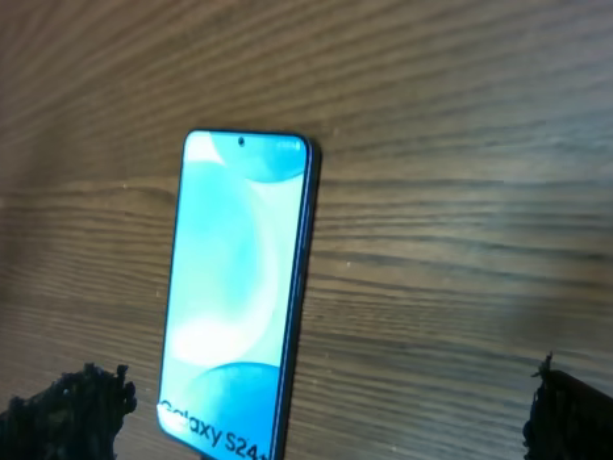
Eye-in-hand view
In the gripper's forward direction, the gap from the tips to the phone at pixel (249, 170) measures 11.3 cm.
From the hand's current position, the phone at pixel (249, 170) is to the left.
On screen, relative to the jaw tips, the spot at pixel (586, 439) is lower.
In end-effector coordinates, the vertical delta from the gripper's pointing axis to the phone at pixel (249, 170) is 1.8 cm up.
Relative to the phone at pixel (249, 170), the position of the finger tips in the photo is lower.
